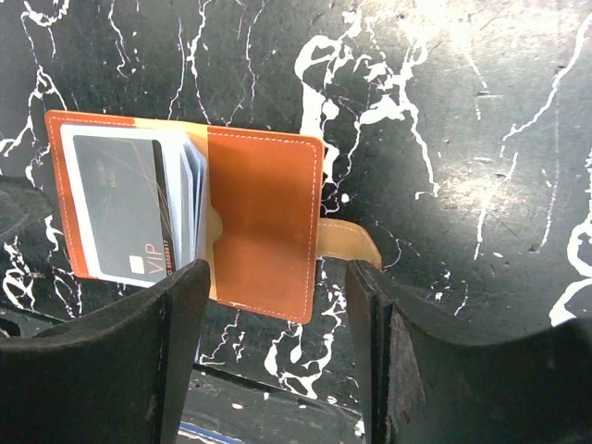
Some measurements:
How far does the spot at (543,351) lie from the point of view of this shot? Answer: Maybe 1.7 in.
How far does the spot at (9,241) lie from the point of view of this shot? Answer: Maybe 9.8 in.
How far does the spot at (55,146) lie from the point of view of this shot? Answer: Maybe 8.0 in.
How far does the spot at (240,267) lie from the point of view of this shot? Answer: Maybe 8.1 in.
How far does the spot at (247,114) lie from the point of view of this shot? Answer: Maybe 6.9 in.
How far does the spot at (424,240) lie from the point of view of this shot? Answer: Maybe 7.2 in.
